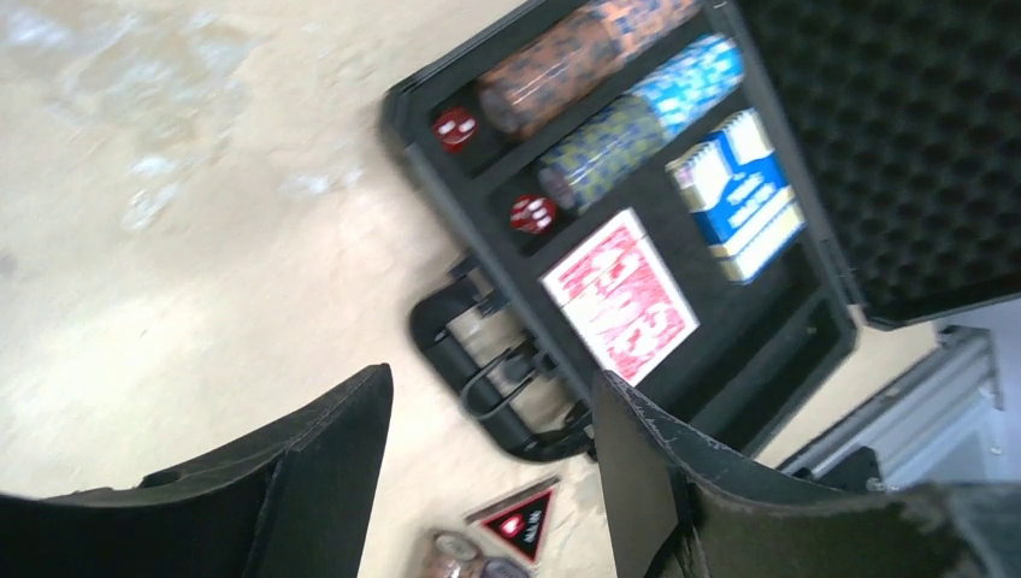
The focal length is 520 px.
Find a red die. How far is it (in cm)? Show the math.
Position in the image: (533, 213)
Edge pixels: (512, 210), (554, 218)
Size in pixels = √((554 − 512)² + (218 − 210)²) = 43 px
Actual size ≈ 2.5 cm
Distance = focal length × actual size ÷ size in pixels = 520 × 2.5 ÷ 43 = 30.2 cm
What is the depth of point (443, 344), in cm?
30.6
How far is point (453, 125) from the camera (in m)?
0.269
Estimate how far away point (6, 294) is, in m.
0.246
